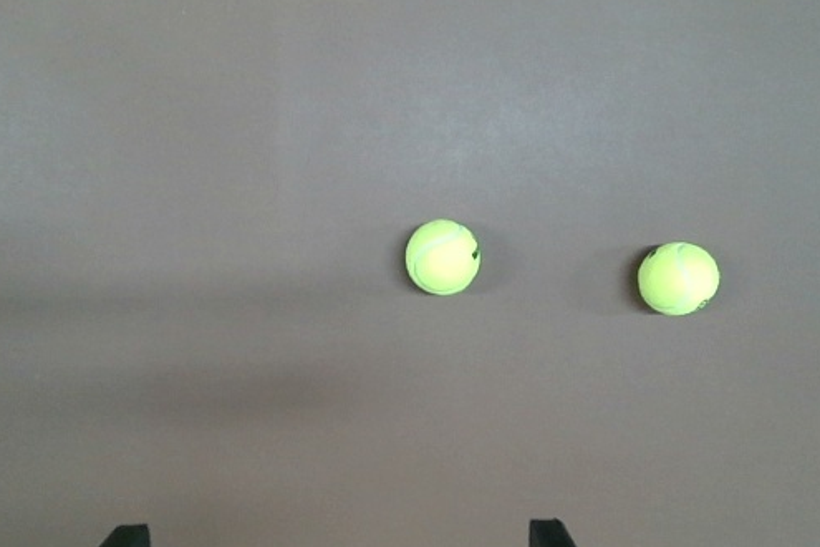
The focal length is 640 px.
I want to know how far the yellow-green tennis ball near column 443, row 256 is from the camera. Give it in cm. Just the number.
55.4
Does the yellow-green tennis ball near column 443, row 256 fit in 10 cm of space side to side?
yes
